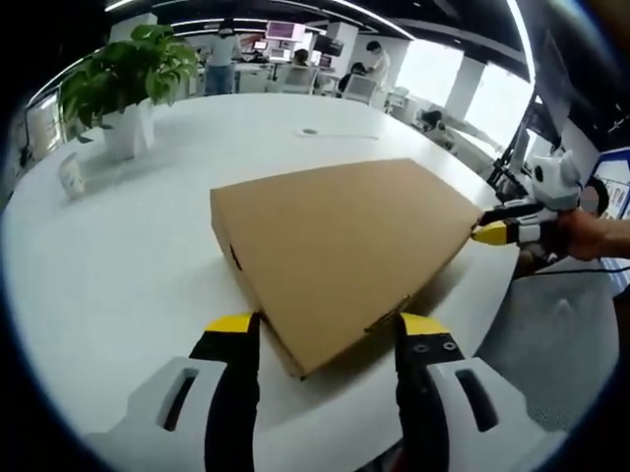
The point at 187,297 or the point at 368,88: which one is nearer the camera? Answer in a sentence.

Out of the point at 187,297 and the point at 368,88, closest to the camera is the point at 187,297.

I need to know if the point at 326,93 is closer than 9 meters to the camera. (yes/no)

yes

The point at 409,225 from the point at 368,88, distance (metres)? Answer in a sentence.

Taking depth into account, the point at 409,225 and the point at 368,88 are 3.3 meters apart.

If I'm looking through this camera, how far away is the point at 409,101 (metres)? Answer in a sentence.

The estimated depth of the point at 409,101 from the camera is 4.0 meters.

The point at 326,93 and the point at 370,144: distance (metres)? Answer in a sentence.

The vector from the point at 326,93 to the point at 370,144 has a length of 4.2 meters.

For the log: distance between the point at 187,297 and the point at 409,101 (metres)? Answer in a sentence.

In the real scene, the point at 187,297 and the point at 409,101 are separated by 5.3 meters, point to point.

